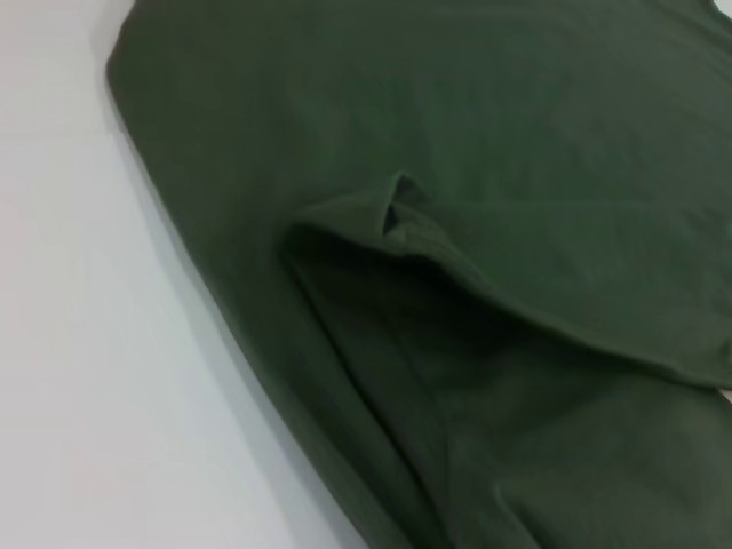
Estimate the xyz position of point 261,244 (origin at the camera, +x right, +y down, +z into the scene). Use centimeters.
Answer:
(-3.8, -1.3, 27.3)

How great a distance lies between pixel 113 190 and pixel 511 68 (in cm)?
23.8

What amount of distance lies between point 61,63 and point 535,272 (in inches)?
8.91

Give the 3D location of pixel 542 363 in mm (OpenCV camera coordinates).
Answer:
(71, 33, 271)

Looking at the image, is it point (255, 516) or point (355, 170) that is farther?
point (355, 170)

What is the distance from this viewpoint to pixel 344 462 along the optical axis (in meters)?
0.225

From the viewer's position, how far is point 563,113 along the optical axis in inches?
15.19

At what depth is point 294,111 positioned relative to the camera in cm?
32.7

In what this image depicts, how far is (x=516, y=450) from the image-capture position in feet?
0.788

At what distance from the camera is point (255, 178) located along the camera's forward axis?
0.964 ft

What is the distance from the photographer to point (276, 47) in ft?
1.161

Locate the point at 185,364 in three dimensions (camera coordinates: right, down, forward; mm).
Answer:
(-58, 29, 235)

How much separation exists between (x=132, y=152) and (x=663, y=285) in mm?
242

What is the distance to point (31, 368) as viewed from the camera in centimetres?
21.9

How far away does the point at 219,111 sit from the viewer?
0.315m

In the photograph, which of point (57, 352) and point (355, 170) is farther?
point (355, 170)

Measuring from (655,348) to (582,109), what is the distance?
0.162 meters

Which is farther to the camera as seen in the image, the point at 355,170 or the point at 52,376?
the point at 355,170

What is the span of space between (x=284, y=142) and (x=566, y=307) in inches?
5.58

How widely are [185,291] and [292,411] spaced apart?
0.060 meters

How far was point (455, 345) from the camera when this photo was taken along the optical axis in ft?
0.865
